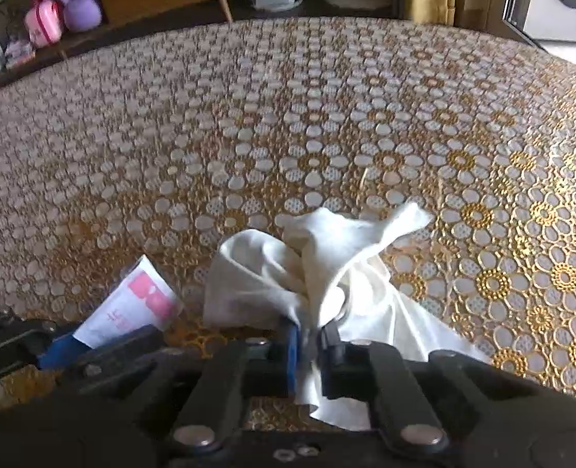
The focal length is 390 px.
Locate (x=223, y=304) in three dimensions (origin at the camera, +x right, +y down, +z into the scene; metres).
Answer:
(-0.027, 0.029, 0.158)

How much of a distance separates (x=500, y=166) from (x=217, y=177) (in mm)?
183

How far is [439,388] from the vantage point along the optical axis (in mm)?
81

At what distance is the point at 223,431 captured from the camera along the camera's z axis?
0.204 feet

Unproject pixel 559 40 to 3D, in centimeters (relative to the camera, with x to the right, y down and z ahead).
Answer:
(114.2, -83.6, 118.6)

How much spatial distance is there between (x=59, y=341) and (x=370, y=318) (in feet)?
0.428

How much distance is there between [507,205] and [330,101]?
0.145m

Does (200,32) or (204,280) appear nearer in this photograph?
(204,280)

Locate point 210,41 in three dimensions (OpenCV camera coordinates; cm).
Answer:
(-7.9, -19.2, 34.8)

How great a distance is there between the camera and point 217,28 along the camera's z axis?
14.37 inches

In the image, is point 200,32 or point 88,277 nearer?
point 88,277

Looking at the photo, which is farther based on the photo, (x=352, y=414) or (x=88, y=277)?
(x=88, y=277)

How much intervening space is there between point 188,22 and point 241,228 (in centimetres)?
142.9

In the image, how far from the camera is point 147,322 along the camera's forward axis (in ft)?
0.559

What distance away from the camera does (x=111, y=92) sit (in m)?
0.321

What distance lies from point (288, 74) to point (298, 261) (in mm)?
197

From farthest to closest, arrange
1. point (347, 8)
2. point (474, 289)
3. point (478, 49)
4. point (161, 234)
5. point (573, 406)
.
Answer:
point (347, 8)
point (478, 49)
point (161, 234)
point (474, 289)
point (573, 406)

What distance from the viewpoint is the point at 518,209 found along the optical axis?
7.92 inches

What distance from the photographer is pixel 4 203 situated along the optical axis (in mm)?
260

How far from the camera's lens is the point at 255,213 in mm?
221

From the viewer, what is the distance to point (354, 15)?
1.277 metres

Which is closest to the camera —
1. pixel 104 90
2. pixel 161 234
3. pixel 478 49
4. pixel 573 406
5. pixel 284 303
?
pixel 573 406

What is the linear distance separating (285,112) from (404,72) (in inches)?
4.22
